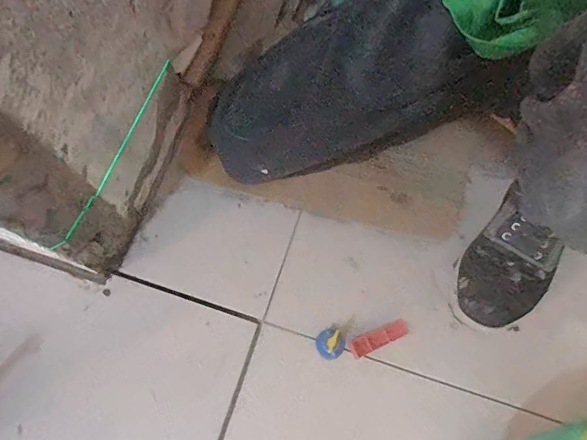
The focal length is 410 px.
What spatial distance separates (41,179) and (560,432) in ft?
1.723

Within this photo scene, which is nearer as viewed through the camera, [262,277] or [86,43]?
[86,43]

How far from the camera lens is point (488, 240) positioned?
0.489m

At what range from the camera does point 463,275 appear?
1.618 feet

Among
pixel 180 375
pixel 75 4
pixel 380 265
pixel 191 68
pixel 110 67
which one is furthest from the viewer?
pixel 191 68

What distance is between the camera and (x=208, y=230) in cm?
53.3

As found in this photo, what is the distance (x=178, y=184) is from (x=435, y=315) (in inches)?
14.71

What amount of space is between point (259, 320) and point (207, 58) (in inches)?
15.40

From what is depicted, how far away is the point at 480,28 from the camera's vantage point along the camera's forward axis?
36.9 centimetres

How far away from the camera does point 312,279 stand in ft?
1.700

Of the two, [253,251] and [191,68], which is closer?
[253,251]

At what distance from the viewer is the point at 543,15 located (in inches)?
13.63

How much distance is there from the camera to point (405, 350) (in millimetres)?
486

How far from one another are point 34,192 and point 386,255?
0.398 metres

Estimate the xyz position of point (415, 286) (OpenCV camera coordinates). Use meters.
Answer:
(0.153, 0.083, 0.515)

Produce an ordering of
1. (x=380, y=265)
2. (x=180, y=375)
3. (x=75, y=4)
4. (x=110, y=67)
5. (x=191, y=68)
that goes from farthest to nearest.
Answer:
(x=191, y=68), (x=380, y=265), (x=180, y=375), (x=110, y=67), (x=75, y=4)

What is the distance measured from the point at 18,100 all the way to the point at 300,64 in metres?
0.314

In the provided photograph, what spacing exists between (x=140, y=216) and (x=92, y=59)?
221mm

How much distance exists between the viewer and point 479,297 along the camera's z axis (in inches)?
18.59

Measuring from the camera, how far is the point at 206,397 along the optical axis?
18.38 inches

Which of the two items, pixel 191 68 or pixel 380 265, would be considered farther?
pixel 191 68

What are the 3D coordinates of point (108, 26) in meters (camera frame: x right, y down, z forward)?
(-0.173, -0.181, 0.375)

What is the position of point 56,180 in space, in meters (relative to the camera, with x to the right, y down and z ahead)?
(-0.223, -0.037, 0.376)
